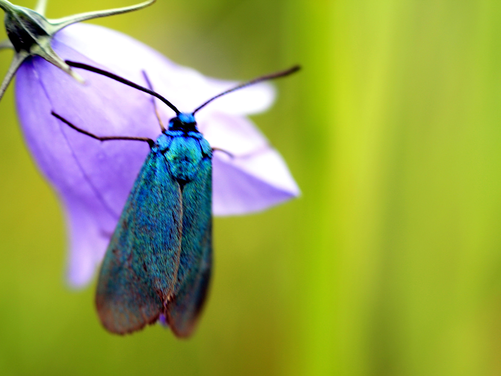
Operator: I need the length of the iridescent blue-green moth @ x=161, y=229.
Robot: 0.6 inches
